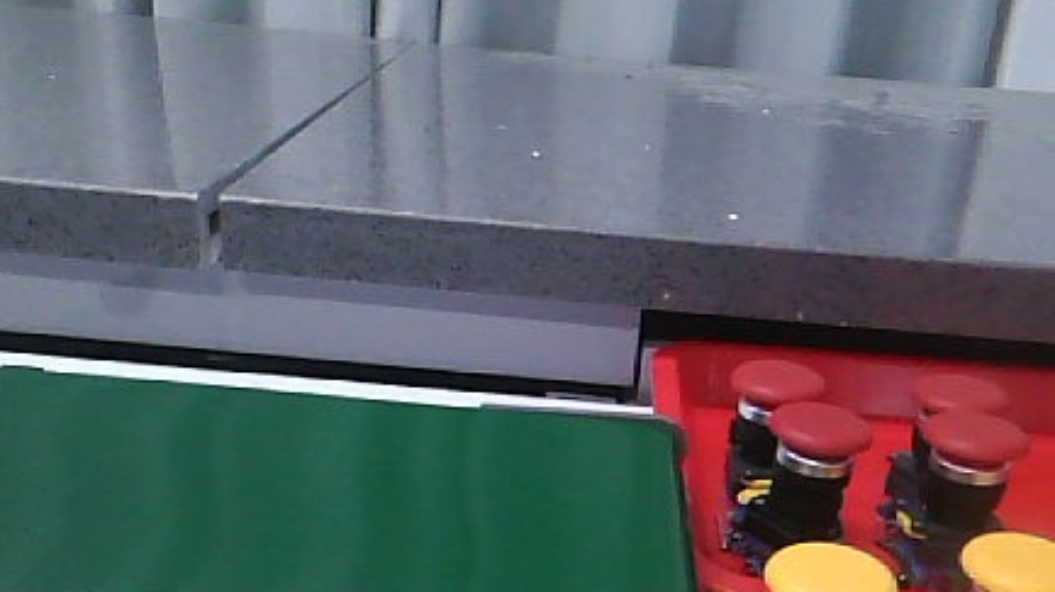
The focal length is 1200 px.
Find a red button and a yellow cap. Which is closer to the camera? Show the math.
Red button: at (822, 429), depth ≈ 43.8 cm
Yellow cap: at (827, 581), depth ≈ 34.8 cm
Comparison: 34.8 < 43.8
Closer: yellow cap
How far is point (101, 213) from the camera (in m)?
0.61
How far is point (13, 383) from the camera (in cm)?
44.8
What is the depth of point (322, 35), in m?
1.16
